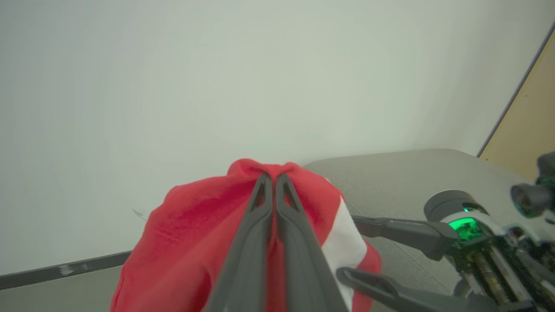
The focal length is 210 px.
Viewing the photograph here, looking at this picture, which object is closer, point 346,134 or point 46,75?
point 46,75

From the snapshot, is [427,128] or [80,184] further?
[427,128]

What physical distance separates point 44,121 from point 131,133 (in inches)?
5.55

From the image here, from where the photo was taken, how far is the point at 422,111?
92.9 centimetres

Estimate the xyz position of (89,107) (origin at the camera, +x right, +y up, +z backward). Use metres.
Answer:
(-0.357, 0.085, -0.394)

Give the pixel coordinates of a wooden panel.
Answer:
[529, 125]

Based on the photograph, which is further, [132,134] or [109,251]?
[109,251]

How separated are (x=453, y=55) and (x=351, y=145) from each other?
0.571 m

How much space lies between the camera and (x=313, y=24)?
1.696ft

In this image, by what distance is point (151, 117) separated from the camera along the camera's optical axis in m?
0.453

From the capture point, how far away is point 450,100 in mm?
1007

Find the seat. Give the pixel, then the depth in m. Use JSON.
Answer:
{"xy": [412, 173], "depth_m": 0.655}

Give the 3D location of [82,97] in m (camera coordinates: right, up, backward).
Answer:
(-0.360, 0.101, -0.381)

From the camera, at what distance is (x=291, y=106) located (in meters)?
0.607

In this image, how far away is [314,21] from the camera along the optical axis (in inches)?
20.23

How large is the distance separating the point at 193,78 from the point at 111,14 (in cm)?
16.9

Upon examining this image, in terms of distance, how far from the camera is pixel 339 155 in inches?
31.82

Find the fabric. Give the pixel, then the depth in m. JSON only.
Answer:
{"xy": [194, 233], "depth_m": 0.112}

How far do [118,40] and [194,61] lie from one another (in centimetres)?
13.3

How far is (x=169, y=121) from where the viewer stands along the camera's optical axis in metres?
0.475
